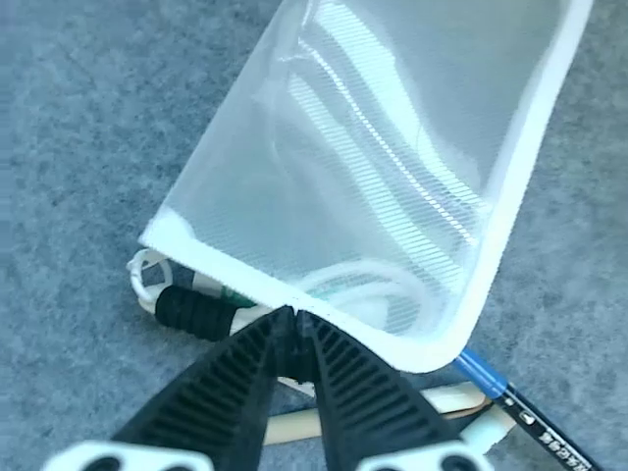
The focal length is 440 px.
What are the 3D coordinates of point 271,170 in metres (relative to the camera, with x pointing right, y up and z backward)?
(-0.024, 0.030, -0.203)

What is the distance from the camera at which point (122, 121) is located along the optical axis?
0.211 metres

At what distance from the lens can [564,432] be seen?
0.649 ft

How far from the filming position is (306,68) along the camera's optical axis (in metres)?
0.214

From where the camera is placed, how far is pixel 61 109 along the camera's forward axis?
0.692 feet

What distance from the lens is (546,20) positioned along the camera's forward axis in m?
0.220

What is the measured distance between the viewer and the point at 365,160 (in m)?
0.207

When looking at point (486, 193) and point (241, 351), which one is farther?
point (486, 193)

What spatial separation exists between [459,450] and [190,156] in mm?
175

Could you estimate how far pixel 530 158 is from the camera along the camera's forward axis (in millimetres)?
199

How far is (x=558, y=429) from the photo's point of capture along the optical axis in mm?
183

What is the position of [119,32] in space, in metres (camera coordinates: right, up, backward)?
(-0.100, 0.099, -0.216)

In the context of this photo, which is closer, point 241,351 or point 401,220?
point 241,351

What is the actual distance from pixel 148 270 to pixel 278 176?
7.3 cm

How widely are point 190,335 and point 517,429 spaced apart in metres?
0.152

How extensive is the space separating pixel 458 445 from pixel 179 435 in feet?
0.163

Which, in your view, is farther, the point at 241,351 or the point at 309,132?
the point at 309,132
